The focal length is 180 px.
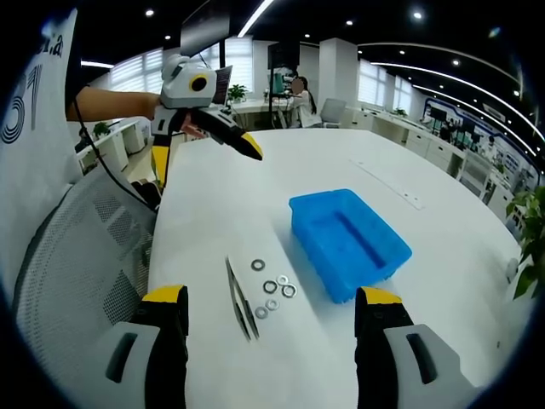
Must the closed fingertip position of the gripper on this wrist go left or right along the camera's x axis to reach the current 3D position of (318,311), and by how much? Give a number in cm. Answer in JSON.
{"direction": "right", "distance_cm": 4.9}

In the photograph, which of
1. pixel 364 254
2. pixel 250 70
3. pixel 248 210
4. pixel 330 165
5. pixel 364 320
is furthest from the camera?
pixel 250 70

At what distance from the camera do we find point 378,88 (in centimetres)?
393.8

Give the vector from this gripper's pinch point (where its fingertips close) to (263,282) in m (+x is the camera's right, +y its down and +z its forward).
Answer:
(-0.018, 0.034, 0.094)

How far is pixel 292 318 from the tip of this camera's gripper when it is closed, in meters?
0.087

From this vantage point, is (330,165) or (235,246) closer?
(235,246)

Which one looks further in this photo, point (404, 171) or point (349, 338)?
point (404, 171)

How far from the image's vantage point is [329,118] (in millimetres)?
2268

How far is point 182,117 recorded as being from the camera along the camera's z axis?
0.744ft

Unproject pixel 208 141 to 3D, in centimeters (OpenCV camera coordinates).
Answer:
(-28.9, -29.2, 71.7)

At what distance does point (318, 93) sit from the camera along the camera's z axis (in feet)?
12.108

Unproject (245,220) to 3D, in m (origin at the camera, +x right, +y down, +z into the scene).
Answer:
(-0.050, 0.021, 0.317)

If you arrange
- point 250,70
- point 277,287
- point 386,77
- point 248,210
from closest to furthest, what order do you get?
point 277,287 < point 248,210 < point 250,70 < point 386,77

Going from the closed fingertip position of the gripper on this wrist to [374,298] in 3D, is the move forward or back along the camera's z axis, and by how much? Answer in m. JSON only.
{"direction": "back", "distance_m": 0.041}

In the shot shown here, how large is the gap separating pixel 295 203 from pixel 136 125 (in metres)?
4.137

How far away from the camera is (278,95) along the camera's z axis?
1.721 metres

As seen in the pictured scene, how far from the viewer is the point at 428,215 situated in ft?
1.090

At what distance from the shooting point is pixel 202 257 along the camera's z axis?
247 millimetres

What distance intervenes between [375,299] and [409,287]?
0.640 feet

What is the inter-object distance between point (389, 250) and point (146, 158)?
3575mm

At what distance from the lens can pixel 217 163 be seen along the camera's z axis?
20.51 inches

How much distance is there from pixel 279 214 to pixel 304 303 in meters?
0.174

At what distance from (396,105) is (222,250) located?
22.354 ft

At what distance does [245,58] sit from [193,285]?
4.666 meters

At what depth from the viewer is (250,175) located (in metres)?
0.453

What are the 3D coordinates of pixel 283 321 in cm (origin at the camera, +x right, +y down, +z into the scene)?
(1.1, 13.0, 17.7)
